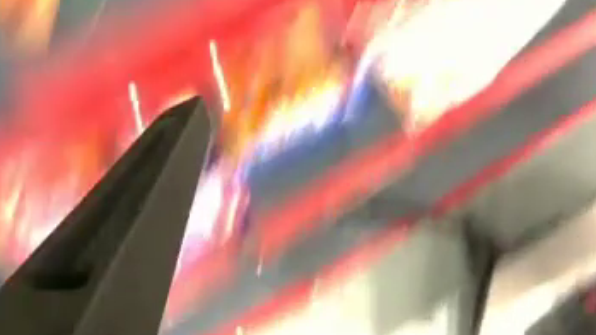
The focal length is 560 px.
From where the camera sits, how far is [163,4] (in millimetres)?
242

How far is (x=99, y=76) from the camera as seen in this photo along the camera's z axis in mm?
245

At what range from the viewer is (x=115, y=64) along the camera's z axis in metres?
0.244

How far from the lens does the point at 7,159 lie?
0.829 ft

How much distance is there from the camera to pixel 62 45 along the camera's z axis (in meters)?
0.245

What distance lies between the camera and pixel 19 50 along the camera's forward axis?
0.247 meters

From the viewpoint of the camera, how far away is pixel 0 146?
249 mm

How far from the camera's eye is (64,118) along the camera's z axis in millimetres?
250

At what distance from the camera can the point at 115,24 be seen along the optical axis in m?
0.243

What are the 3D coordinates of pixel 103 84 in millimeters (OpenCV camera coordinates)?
(-80, -35, 247)
